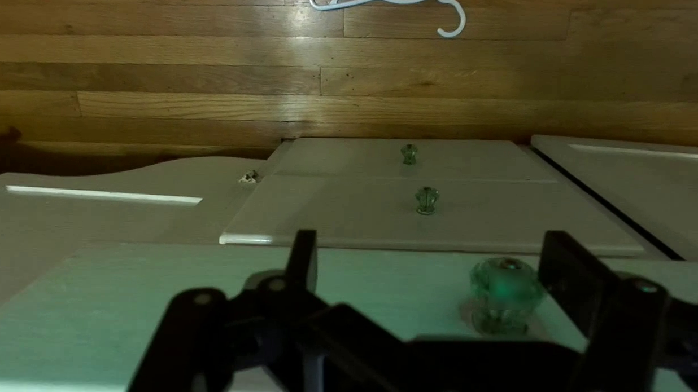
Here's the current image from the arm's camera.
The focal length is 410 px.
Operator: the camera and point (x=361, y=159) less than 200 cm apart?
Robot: yes
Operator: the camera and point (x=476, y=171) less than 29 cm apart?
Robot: no
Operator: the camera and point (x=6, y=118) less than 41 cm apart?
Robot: no
